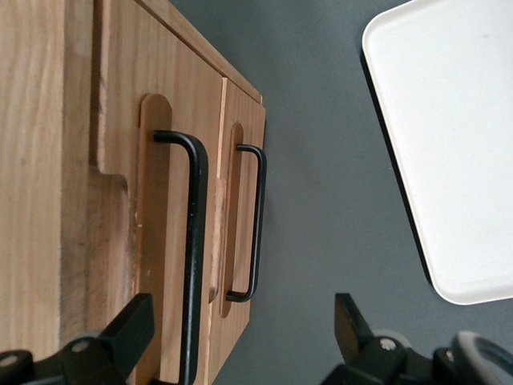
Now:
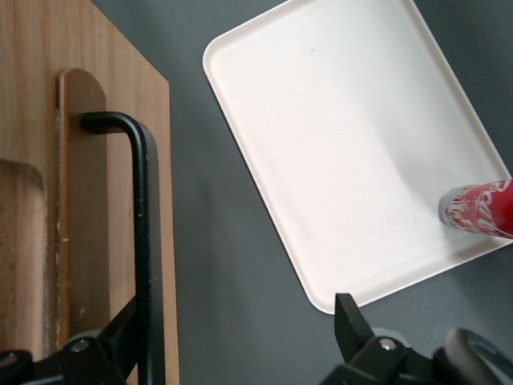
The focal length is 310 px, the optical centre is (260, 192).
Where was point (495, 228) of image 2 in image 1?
out of view
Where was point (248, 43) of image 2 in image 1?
[413, 22]
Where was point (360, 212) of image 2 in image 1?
[502, 213]
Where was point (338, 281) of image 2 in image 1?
[464, 274]
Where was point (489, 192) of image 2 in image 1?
out of view
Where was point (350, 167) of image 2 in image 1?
[502, 167]
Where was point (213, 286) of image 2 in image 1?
[338, 258]
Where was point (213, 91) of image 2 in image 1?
[367, 70]
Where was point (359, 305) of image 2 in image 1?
[482, 299]
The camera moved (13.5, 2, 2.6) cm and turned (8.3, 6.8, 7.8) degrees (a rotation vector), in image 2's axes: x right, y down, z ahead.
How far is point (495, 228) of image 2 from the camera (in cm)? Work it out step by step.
Match in image 1: out of view, so can't triangulate
Depth by eye ≈ 26.7 cm
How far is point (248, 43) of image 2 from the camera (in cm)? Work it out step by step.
Match in image 1: (413, 22)
Lens distortion: small
Corrected for the turn = (413, 22) rotated by (-8.3, -6.8, -7.8) degrees = (343, 68)
Disparity in x = 343 - 248 = 95 px
Pixels from centre = 343 - 260 = 83 px
Depth = (focal length · move right - pixels from centre · move ahead) / disparity = (310 · 13.5 - 83 · 2.6) / 95 = (4185 - 215.8) / 95 = 3969.2 / 95 = 41.8 cm
